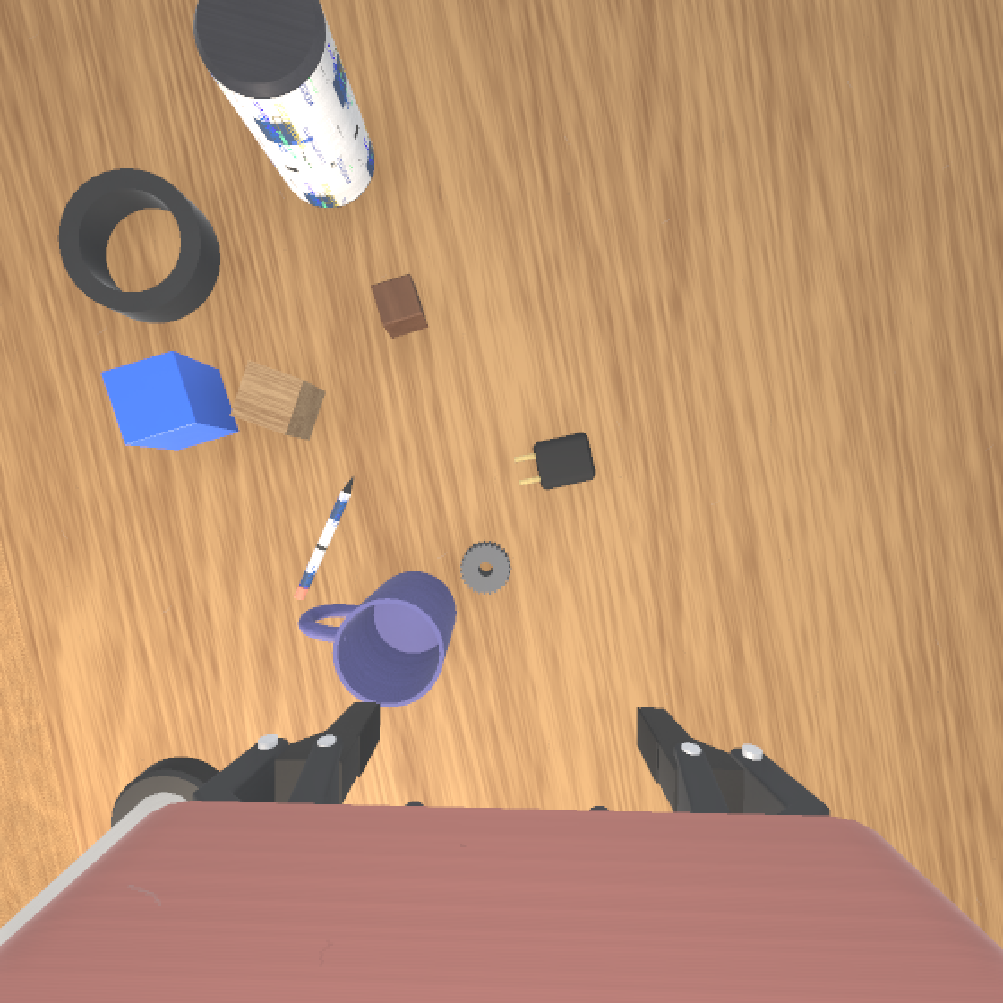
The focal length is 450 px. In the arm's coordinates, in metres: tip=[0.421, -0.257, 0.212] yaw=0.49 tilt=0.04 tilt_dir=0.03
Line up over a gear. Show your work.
Gear: pixel (486, 577)
Where the gripper would land: (500, 579)
Offset right in the image ≈ -0.012 m
Offset up in the image ≈ 0.002 m
Image right, in the arm's axes = (cos(yaw), sin(yaw)) = (cos(0.49), sin(0.49)) = (0.882, 0.471)
Image up, in the arm's axes = (-sin(yaw), cos(yaw)) = (-0.471, 0.882)
Move = offset right · image right + offset up · image up = -0.012 · (0.882, 0.471) + 0.002 · (-0.471, 0.882) = (-0.012, -0.004) m
Target = tip + move = (0.421, -0.257) + (-0.012, -0.004) = (0.409, -0.261) m
Length of the move = √((-0.012)² + (-0.004)²) = 0.013 m
Lined up before moving (within 0.02 m)? 0.013 < 0.02, so yes
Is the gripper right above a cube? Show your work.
Cube: pixel (278, 402)
Where the gripper would land: (500, 579)
Offset right in the image ≈ -0.162 m
Offset up in the image ≈ 0.133 m
Image right, in the arm's axes = (cos(yaw), sin(yaw)) = (cos(0.49), sin(0.49)) = (0.882, 0.471)
Image up, in the arm's axes = (-sin(yaw), cos(yaw)) = (-0.471, 0.882)
Move = offset right · image right + offset up · image up = -0.162 · (0.882, 0.471) + 0.133 · (-0.471, 0.882) = (-0.206, 0.041) m
Target = tip + move = (0.421, -0.257) + (-0.206, 0.041) = (0.215, -0.216) m
Length of the move = √((-0.206)² + 0.041²) = 0.210 m
Lined up (within 0.02 m)? 0.210 ≥ 0.02, so no
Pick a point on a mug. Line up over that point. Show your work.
Mug: pixel (389, 638)
Where the gripper would land: (500, 579)
Offset right in the image ≈ -0.092 m
Offset up in the image ≈ -0.053 m
Image right, in the arm's axes = (cos(yaw), sin(yaw)) = (cos(0.49), sin(0.49)) = (0.882, 0.471)
Image up, in the arm's axes = (-sin(yaw), cos(yaw)) = (-0.471, 0.882)
Move = offset right · image right + offset up · image up = -0.092 · (0.882, 0.471) + (-0.053) · (-0.471, 0.882) = (-0.056, -0.090) m
Target = tip + move = (0.421, -0.257) + (-0.056, -0.090) = (0.365, -0.347) m
Length of the move = √((-0.056)² + (-0.090)²) = 0.106 m
Lined up before moving (within 0.02 m)? 0.106 ≥ 0.02, so no
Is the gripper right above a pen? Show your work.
Pen: pixel (325, 541)
Where the gripper would land: (500, 579)
Offset right in the image ≈ -0.143 m
Offset up in the image ≈ 0.027 m
Image right, in the arm's axes = (cos(yaw), sin(yaw)) = (cos(0.49), sin(0.49)) = (0.882, 0.471)
Image up, in the arm's axes = (-sin(yaw), cos(yaw)) = (-0.471, 0.882)
Move = offset right · image right + offset up · image up = -0.143 · (0.882, 0.471) + 0.027 · (-0.471, 0.882) = (-0.139, -0.044) m
Target = tip + move = (0.421, -0.257) + (-0.139, -0.044) = (0.282, -0.301) m
Length of the move = √((-0.139)² + (-0.044)²) = 0.146 m
Lined up (within 0.02 m)? 0.146 ≥ 0.02, so no
